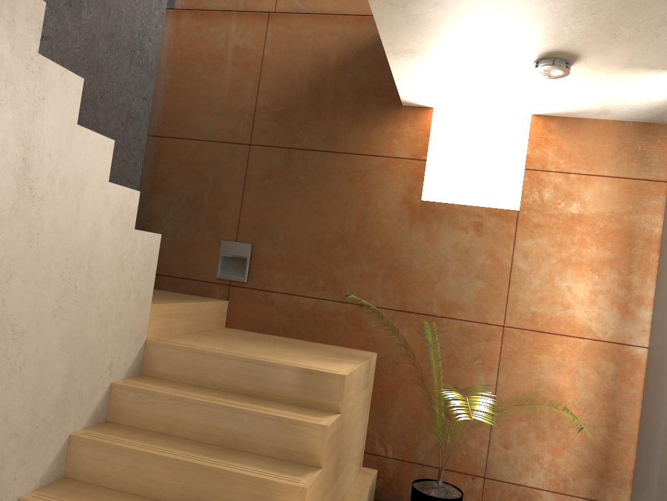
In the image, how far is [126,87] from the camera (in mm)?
3839

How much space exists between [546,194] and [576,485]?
67.7 inches

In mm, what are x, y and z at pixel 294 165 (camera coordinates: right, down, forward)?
(-265, -571, 3883)

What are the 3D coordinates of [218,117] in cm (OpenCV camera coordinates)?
(-80, -93, 403)

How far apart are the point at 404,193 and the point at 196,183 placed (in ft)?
4.76

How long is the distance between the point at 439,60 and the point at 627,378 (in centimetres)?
210

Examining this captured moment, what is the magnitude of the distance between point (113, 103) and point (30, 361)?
2.09 meters

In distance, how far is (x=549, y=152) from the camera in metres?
3.53

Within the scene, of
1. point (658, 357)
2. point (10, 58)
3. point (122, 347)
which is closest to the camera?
point (10, 58)

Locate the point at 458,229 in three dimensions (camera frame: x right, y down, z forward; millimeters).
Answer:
(785, -128, 3617)

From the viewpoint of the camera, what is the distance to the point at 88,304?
245 centimetres

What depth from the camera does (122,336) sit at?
273cm

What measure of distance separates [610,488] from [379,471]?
1342 millimetres

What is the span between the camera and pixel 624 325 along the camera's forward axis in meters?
3.37

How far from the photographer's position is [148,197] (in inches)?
162

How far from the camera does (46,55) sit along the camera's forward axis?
10.2ft

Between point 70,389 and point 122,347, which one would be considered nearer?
point 70,389

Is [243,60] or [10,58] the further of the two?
[243,60]

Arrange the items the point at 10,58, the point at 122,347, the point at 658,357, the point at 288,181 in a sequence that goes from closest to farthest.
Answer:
the point at 10,58 → the point at 122,347 → the point at 658,357 → the point at 288,181

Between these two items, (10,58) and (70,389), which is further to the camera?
(70,389)

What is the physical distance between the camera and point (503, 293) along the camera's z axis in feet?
11.6

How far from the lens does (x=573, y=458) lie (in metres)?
3.38

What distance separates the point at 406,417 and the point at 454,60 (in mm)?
2117
